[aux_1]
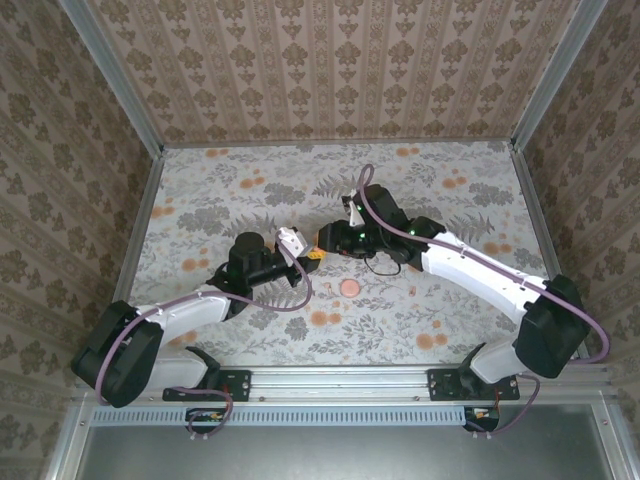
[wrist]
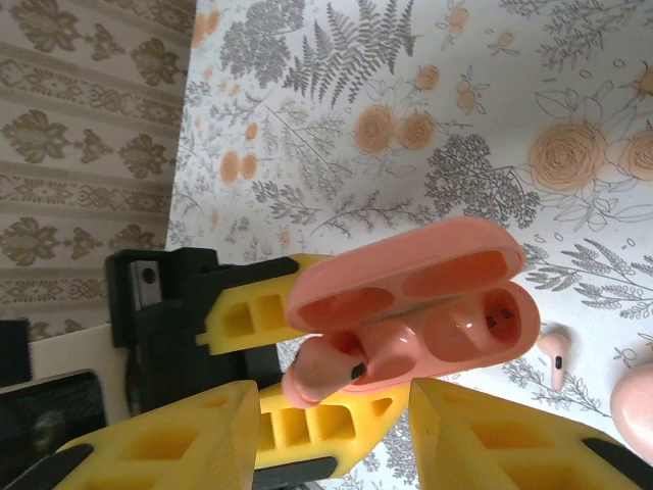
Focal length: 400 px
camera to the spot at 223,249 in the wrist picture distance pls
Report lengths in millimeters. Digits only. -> 483
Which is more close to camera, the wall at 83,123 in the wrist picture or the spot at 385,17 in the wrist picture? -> spot at 385,17 in the wrist picture
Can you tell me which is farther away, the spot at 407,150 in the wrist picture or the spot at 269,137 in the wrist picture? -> spot at 269,137 in the wrist picture
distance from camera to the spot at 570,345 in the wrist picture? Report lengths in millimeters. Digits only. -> 227
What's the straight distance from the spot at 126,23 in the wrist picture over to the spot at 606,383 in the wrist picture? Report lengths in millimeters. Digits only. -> 680
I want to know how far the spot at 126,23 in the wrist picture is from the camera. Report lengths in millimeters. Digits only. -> 559
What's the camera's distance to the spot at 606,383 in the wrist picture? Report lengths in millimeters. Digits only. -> 215
